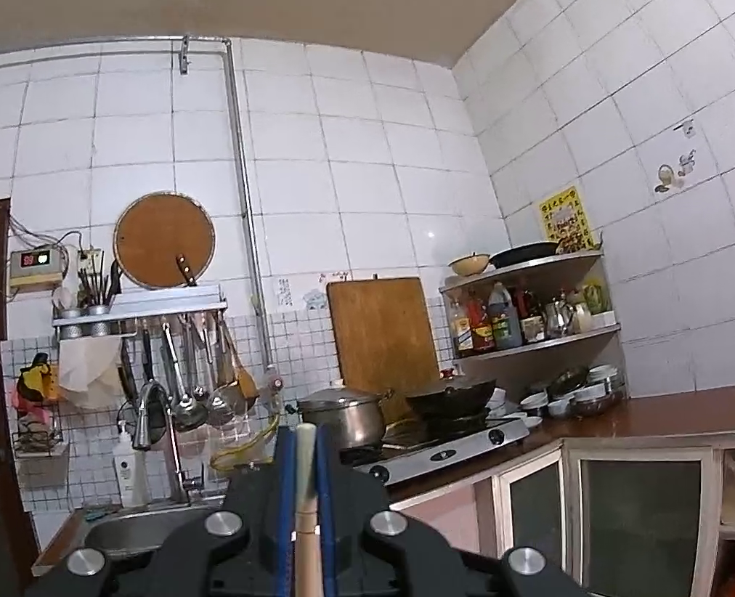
Estimate, in the real 3D scene, the distance from the spot at x=380, y=44 to the spot at x=164, y=134.
Answer: Approx. 1.27 meters.
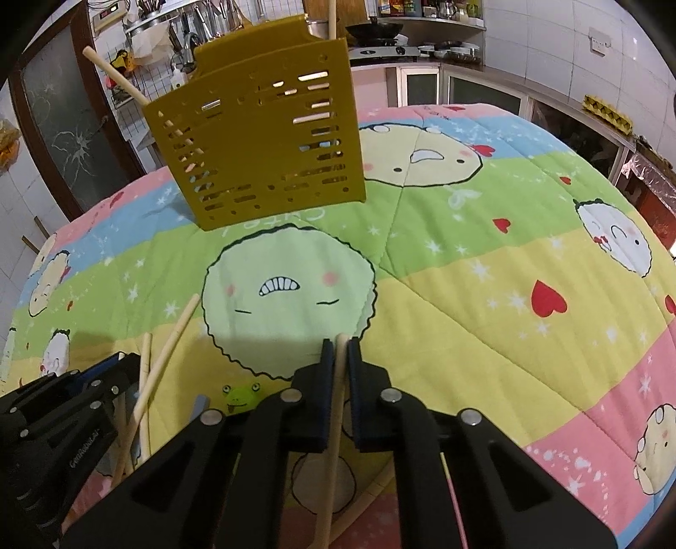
Estimate, in the real 3D scene, the distance from the spot at x=503, y=392 to the spot at x=308, y=377.
Answer: Approx. 0.09 meters.
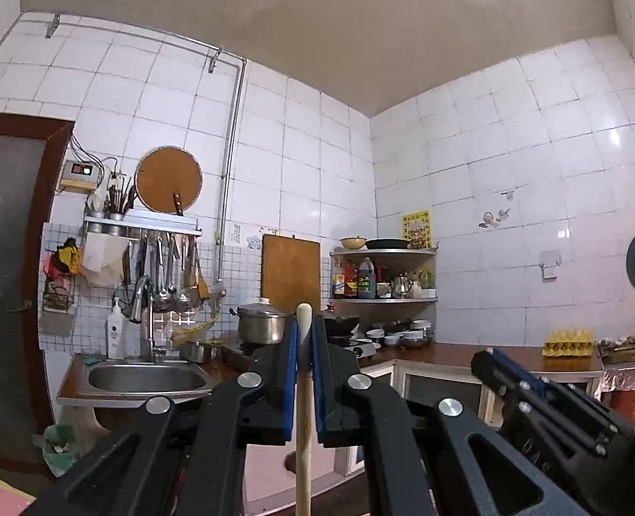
Estimate, in the real 3D scene, the distance from the spot at x=541, y=314 to the spot at x=401, y=46.
Answer: Approx. 1.93 meters.
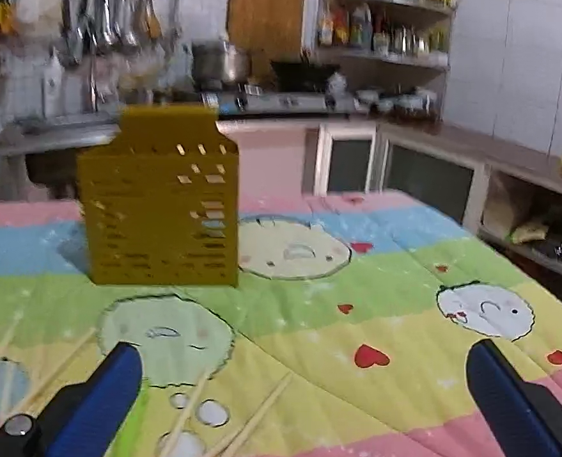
Estimate, in the real 3D scene, the distance from the spot at x=485, y=235 to the spot at x=479, y=0.
Answer: Approx. 1.26 meters.
